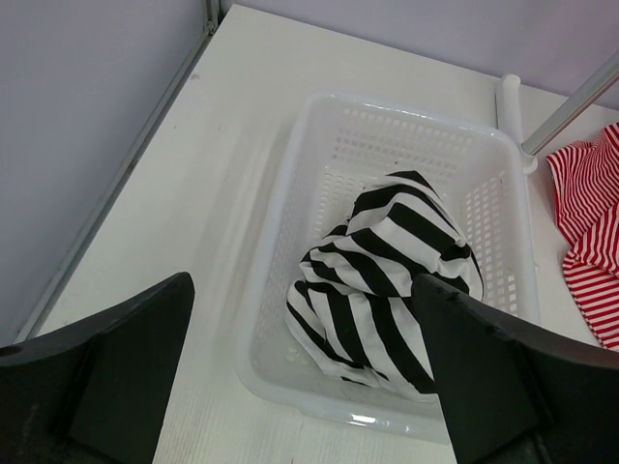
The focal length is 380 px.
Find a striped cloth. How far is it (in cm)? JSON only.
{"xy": [349, 314], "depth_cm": 36.1}
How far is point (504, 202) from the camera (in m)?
0.423
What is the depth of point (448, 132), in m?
0.454
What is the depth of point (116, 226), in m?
0.443
